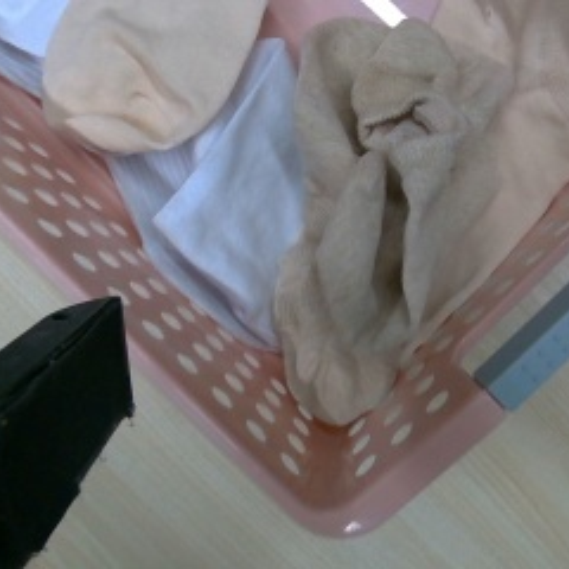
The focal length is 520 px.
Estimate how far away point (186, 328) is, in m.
0.181
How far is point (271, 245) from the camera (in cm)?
21.2
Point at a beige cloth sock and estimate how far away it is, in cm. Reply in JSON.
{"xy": [145, 55], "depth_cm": 19.7}
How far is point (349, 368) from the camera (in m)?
0.186
